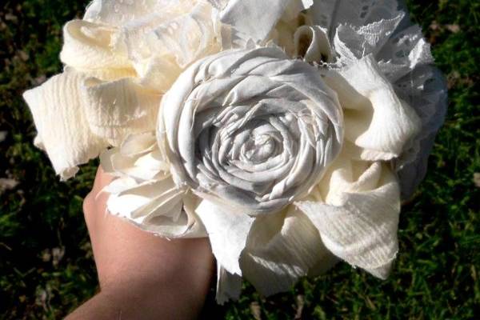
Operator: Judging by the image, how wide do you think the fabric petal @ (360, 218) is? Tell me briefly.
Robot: 5.5 cm or so.
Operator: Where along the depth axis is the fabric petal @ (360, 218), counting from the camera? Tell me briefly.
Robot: I'd say 49.4 cm.
